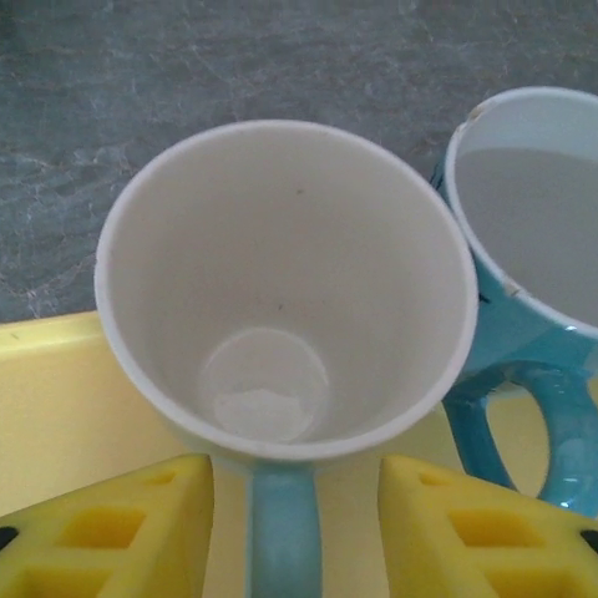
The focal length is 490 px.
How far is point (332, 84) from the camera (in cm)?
29.7
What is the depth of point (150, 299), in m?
0.12
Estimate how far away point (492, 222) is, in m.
0.17
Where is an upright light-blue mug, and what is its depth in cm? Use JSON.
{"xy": [280, 312], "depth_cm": 17.2}
